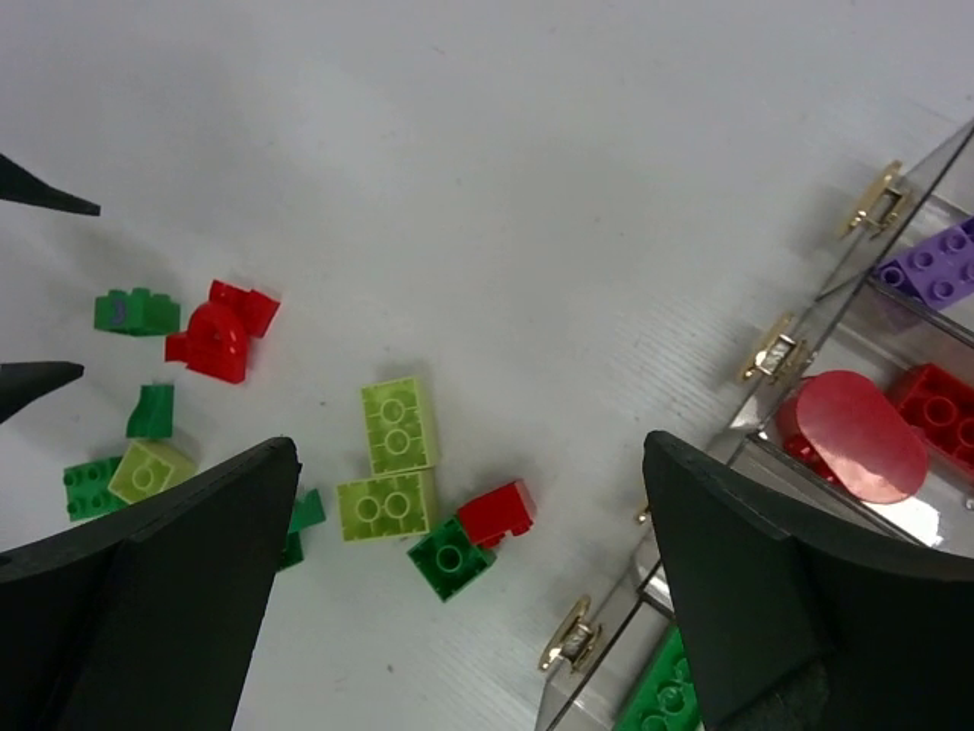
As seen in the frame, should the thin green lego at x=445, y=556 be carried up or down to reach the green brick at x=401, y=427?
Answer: up
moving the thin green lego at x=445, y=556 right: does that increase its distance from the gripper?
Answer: nope
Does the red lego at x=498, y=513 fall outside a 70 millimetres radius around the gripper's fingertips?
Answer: yep
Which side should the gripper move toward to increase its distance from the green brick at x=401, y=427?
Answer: right
